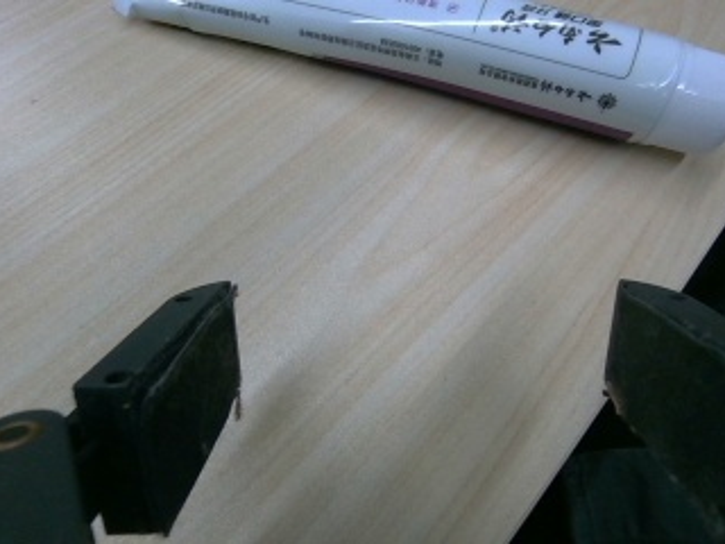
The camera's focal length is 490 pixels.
Is it the spot at <519, 474> or the spot at <161, 171> that's closer to the camera?
Answer:
The spot at <519, 474>
Distance of the spot at <633, 180> from camera < 300 millimetres?
Answer:
Yes
How far does the spot at <461, 379> lie from the point of view of this shot? A rough figure will do. Spell it out.
Answer:
One hundred twenty-one millimetres
camera to the spot at <683, 130> distance pls
A rough figure will do. Spell it out.
Answer:
One hundred thirty-five millimetres
Estimate the real-world distance between the spot at <519, 474> and the spot at <399, 141>. A rough figure will do. Spell it out.
Answer:
One hundred millimetres
Depth to the spot at <399, 141>, please. A rough figure will do. Spell it out.
Answer:
One hundred fifty-three millimetres
